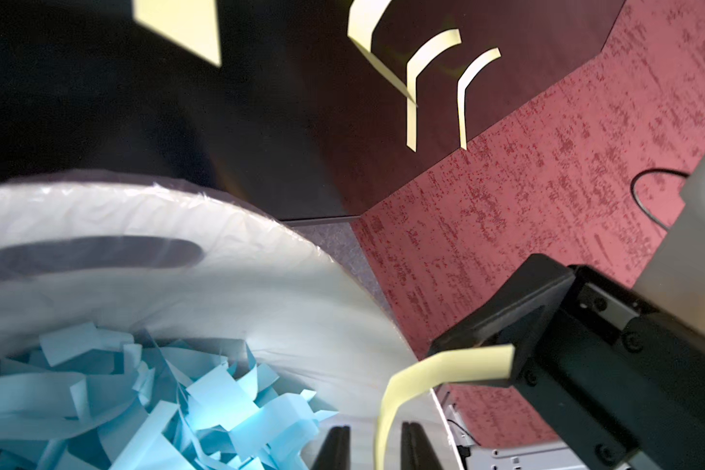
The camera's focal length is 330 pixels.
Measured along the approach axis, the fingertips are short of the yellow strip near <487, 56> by 20.7 centimeters.
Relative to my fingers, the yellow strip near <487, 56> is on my right.
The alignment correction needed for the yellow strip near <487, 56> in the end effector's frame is 8.0 centimeters to the right and 10.1 centimeters up.
